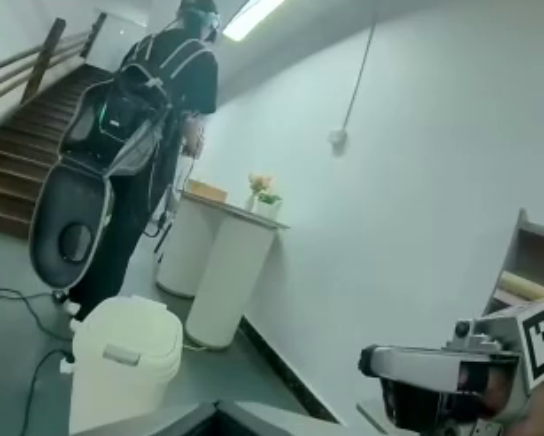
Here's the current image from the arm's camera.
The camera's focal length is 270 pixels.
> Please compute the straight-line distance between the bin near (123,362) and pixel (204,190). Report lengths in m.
1.607
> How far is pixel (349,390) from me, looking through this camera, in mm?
990
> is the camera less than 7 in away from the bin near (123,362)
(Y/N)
N
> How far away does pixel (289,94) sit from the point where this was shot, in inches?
93.4
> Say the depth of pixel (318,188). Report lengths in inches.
65.3
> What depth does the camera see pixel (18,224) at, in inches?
60.5
